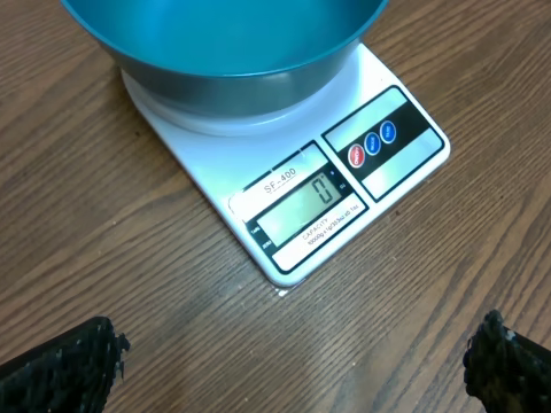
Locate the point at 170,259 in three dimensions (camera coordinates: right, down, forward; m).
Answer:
(-0.063, 0.032, 0.229)

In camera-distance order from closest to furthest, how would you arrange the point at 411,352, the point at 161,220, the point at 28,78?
1. the point at 411,352
2. the point at 161,220
3. the point at 28,78

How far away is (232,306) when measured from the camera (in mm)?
221

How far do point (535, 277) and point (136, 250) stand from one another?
25.4cm

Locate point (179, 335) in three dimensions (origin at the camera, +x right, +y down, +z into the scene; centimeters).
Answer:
(-5.4, 7.3, 21.5)

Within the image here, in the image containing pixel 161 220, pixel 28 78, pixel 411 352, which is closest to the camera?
pixel 411 352

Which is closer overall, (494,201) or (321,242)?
(321,242)

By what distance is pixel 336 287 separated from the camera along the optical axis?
0.740ft

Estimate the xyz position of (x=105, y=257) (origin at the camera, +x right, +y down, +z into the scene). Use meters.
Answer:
(-0.101, 0.031, 0.229)

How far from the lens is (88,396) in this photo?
8.7 centimetres

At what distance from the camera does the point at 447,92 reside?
0.28 metres

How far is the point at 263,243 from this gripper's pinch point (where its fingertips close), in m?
0.12

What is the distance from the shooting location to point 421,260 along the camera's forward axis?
23.2 centimetres

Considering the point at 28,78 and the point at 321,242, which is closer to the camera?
the point at 321,242

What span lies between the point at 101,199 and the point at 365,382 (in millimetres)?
194

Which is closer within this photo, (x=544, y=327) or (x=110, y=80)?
(x=544, y=327)

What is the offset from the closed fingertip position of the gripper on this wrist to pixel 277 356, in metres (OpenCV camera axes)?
(-0.005, 0.051, 0.117)

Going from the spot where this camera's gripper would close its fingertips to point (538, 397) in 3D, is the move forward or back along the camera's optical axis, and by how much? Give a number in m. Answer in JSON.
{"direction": "back", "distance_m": 0.026}

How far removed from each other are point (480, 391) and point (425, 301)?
0.14 metres

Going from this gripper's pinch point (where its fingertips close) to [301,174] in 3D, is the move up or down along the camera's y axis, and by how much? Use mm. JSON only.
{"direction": "up", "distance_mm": 53}

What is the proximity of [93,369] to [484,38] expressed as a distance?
13.59 inches

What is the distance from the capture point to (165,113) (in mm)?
222

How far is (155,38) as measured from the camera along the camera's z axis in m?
0.24

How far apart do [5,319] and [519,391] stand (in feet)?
0.81

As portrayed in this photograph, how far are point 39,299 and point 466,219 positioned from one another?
0.877ft

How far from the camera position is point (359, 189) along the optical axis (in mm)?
230

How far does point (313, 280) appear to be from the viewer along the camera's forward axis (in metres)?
0.23
